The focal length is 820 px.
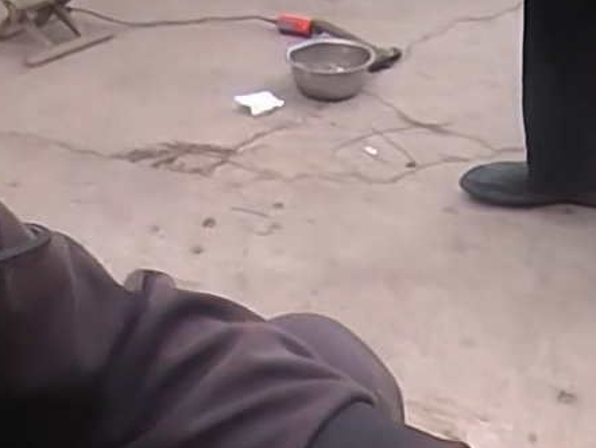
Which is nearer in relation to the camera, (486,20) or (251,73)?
(251,73)

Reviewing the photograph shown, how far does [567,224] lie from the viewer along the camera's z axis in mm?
1269

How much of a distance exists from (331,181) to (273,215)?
0.496ft

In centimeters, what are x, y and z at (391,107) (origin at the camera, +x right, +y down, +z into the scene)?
(18.5, -23.0, 159.8)

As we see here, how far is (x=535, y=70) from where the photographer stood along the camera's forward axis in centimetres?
123.4

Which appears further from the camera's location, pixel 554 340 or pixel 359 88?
pixel 359 88

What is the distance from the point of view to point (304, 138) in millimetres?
1506

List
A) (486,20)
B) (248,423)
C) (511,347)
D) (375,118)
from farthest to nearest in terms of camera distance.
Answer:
(486,20) > (375,118) > (511,347) > (248,423)

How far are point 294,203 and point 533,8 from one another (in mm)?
473

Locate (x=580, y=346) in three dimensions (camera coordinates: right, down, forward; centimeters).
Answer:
(36.3, 15.6, 104.5)

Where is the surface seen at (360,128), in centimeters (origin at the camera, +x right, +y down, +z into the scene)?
(11.8, -17.9, 152.6)

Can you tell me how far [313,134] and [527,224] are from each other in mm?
449

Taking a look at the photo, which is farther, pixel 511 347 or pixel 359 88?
pixel 359 88

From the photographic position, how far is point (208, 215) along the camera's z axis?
4.127 feet

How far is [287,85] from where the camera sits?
162.8cm

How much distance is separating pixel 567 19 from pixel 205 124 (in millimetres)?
680

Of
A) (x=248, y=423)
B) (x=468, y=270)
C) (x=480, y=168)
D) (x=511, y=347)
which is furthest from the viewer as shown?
(x=480, y=168)

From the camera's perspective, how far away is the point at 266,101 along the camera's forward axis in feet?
5.176

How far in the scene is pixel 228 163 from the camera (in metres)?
1.426

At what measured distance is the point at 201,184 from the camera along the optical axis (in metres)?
1.337

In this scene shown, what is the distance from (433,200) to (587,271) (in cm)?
27.6

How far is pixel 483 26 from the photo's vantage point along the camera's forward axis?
195.8 centimetres

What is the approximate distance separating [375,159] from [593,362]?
565mm
